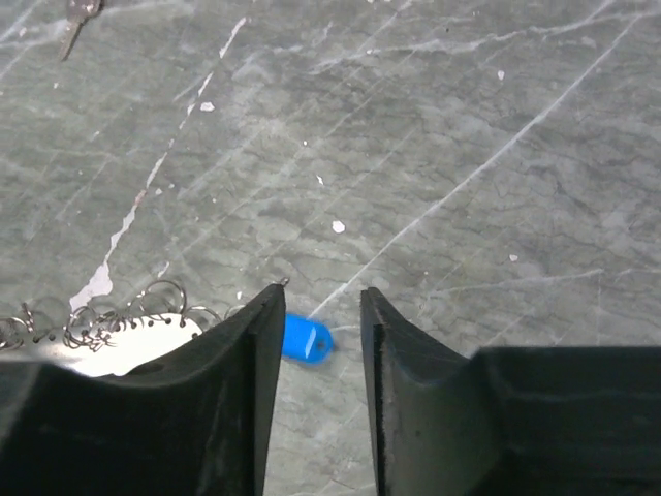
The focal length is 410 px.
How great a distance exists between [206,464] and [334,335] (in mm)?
161

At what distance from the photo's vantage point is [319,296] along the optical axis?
227 millimetres

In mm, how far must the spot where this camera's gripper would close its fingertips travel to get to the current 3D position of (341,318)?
78

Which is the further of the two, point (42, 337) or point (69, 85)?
point (69, 85)

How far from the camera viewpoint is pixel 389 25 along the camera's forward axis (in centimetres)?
24.8

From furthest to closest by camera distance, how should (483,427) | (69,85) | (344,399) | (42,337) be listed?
(69,85), (42,337), (344,399), (483,427)

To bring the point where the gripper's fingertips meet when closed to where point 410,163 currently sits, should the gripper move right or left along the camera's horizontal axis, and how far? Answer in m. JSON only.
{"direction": "right", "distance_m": 0.045}

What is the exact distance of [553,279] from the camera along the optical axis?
0.217 m

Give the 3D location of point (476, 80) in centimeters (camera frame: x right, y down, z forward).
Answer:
(8.1, -9.7, 23.8)

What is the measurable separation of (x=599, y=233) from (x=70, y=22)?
1.162 ft

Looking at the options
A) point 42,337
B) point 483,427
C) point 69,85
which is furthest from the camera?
point 69,85

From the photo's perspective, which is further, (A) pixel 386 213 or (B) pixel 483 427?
(A) pixel 386 213

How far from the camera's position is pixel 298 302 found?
22.8 cm

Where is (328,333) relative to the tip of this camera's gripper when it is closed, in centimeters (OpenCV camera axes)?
(-0.2, 3.1, 7.3)

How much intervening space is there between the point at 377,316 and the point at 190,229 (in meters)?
0.166

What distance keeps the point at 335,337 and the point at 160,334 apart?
10.1cm

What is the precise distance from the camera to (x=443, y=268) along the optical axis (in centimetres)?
22.3

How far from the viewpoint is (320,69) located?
0.811ft

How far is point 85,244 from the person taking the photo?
24.4cm

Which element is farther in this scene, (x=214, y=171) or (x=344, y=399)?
(x=214, y=171)

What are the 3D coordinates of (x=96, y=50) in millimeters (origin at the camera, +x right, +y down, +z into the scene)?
(-159, -128, 264)

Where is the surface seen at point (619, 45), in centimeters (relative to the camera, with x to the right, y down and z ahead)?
(16.3, -11.6, 23.3)

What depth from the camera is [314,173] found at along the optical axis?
238 mm

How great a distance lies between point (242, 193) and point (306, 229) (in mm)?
45

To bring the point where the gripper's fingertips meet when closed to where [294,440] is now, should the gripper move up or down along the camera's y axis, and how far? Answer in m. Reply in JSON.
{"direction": "down", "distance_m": 0.088}

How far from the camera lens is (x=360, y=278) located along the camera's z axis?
0.743 feet

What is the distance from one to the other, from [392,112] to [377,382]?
192 mm
